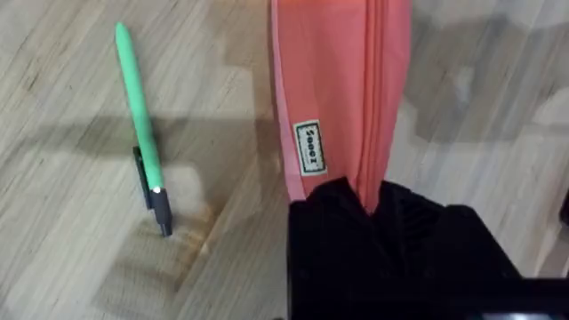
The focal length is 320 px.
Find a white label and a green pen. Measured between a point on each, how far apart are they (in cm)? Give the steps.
White label: pixel (307, 129), depth: about 20.8 cm
Green pen: pixel (147, 158), depth: about 21.6 cm
Offset across the image: about 10.8 cm
Depth offset = 21.6 - 20.8 = 0.8 cm
Distance = sqrt(offset across the image^2 + depth offset^2) = sqrt(10.8^2 + 0.8^2) = 10.8 cm
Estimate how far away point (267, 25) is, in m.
0.251
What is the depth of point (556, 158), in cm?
34.4
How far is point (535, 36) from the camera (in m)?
0.337
